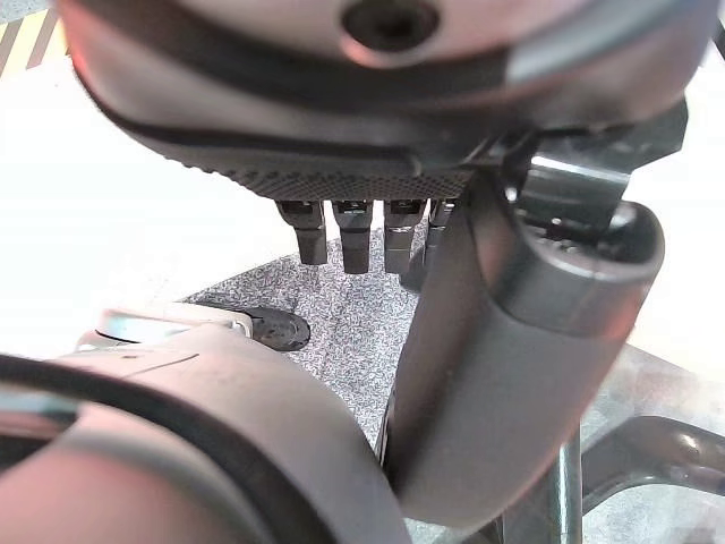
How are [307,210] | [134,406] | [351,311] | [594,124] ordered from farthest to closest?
[351,311] → [307,210] → [134,406] → [594,124]

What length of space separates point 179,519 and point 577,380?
8.3 cm

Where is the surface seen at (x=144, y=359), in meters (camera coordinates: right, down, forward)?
(-0.074, 0.024, 0.108)

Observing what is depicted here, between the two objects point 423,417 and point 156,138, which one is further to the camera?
point 423,417

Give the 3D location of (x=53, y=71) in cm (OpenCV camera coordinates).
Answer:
(-51.8, -33.8, 53.1)

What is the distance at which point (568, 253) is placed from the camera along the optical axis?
0.061 metres

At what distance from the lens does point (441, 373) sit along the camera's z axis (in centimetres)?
8.4

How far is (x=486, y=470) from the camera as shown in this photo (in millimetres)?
93

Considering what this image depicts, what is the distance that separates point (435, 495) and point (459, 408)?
39 mm

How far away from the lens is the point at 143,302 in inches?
21.52

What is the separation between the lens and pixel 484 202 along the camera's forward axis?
2.69 inches

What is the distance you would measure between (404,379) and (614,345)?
0.053 meters

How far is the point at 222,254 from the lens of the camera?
58.4 centimetres

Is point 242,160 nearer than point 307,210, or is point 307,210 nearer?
point 242,160

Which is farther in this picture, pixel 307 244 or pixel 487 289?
pixel 307 244

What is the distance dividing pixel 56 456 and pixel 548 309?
9.7 centimetres

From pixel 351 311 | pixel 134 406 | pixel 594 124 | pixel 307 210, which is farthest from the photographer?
pixel 351 311

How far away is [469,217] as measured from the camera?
73 mm

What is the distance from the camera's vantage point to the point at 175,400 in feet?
0.262

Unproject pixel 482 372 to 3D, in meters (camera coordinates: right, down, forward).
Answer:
(0.023, 0.019, 0.076)

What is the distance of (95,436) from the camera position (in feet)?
0.226

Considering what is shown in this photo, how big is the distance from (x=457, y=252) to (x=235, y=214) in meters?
0.591

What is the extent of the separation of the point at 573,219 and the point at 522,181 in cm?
1.2
